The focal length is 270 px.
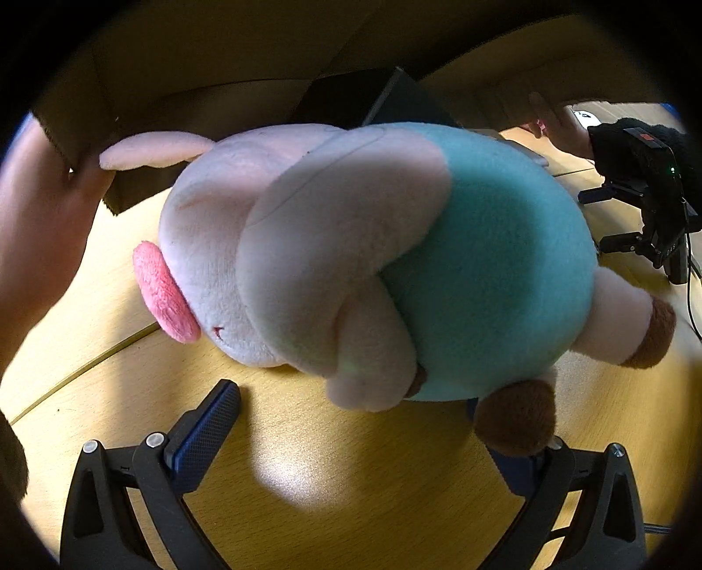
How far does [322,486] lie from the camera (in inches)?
3.61

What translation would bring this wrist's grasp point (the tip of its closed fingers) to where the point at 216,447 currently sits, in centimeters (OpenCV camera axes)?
(-5.2, 2.0, -4.7)

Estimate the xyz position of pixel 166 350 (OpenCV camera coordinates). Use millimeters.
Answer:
(-105, 27, 125)

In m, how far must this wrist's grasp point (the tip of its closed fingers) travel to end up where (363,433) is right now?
0.033

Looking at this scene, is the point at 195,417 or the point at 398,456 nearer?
the point at 195,417

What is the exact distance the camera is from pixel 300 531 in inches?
3.16

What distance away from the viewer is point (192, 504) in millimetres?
82

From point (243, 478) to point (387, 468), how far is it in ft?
0.207

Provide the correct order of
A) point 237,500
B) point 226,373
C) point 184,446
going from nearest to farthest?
point 184,446 → point 237,500 → point 226,373

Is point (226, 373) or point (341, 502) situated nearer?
point (341, 502)

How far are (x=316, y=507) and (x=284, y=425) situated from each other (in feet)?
0.130

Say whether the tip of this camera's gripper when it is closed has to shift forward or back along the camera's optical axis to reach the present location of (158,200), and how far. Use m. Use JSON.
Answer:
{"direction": "forward", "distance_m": 0.094}

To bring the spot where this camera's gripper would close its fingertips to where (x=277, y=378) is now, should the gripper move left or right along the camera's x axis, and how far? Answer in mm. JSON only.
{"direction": "left", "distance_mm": 35}

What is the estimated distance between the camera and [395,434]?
0.349ft

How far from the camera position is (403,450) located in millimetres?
102

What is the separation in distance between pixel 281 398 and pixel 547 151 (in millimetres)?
568

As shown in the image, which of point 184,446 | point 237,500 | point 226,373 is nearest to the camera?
point 184,446

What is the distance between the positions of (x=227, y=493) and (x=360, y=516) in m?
0.058

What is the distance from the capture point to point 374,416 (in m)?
0.111

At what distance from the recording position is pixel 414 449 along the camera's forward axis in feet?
0.336

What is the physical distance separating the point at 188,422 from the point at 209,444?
0.012 m

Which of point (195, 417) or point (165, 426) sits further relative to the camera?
point (165, 426)

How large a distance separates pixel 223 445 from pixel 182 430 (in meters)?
0.037

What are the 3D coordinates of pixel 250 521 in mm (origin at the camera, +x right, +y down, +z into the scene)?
(-44, 94, 81)

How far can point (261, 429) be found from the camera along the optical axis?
0.106m

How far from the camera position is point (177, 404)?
0.108m

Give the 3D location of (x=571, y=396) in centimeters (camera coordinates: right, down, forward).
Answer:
(11.9, 5.1, 10.4)
